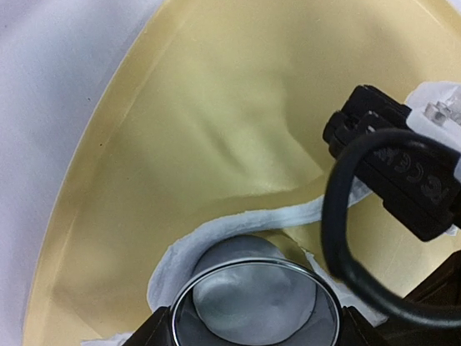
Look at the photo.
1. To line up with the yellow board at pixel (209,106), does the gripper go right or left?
Left.
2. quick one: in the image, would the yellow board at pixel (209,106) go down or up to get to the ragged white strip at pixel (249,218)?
Down.
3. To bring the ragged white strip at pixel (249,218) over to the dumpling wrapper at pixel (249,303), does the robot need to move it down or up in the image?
Down.
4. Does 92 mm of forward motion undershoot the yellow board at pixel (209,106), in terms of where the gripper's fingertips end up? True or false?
False.
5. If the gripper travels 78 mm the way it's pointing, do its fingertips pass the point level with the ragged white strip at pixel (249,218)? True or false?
True.
